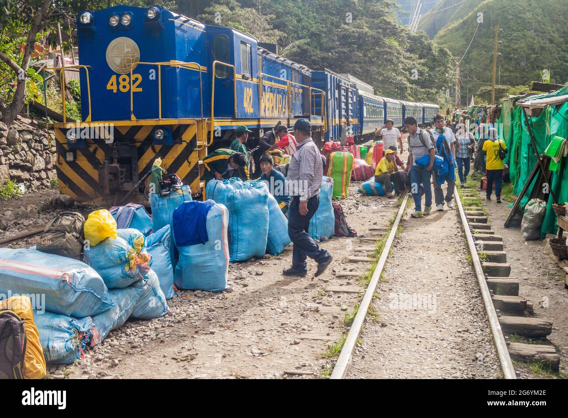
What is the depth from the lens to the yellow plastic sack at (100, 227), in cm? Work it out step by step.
Opposite edges: (97, 210), (97, 244)
Actual size across the line of sight ≈ 29.7 cm
Size in the image = 244 - 210 = 34 px
Focal length ≈ 530 px
Distance from the camera = focal length · actual size / size in the image = 530 · 29.7 / 34 = 463.0 cm
